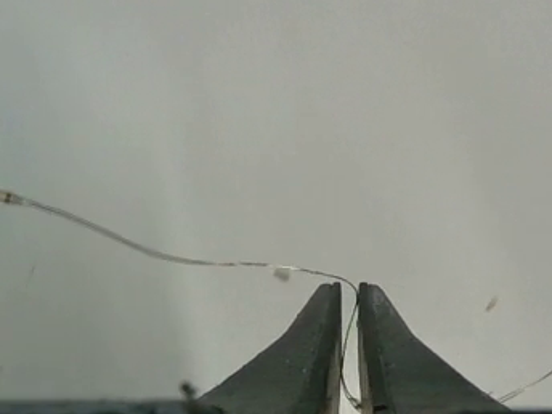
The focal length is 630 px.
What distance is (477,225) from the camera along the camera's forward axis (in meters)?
0.404

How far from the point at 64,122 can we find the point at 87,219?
0.212 feet

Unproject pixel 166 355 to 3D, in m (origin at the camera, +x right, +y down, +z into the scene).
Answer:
(-0.063, 0.087, 0.375)

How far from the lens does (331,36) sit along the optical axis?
1.438 ft

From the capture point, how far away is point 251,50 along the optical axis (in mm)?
432

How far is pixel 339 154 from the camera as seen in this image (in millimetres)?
414

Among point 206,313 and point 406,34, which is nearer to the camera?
point 206,313

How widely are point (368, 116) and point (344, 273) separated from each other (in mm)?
109

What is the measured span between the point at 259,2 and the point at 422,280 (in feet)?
0.725

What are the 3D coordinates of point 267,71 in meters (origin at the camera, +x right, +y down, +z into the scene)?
(-0.005, -0.091, 0.428)

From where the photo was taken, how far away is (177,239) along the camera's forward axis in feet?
1.294

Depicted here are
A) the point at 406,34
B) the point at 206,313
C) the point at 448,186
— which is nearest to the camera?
the point at 206,313

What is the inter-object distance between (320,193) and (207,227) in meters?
0.074

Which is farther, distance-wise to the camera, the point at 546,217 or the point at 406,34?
the point at 406,34

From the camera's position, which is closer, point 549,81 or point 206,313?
point 206,313

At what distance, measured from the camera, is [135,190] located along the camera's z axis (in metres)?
0.402

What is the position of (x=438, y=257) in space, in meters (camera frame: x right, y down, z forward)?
(0.106, 0.033, 0.398)

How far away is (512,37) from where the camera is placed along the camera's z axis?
17.50 inches

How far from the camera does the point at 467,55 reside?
0.439m

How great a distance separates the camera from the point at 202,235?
0.396m

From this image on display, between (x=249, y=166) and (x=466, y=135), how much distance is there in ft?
0.489

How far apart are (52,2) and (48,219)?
0.485 feet

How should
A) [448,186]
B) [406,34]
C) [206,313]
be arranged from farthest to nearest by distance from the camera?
1. [406,34]
2. [448,186]
3. [206,313]
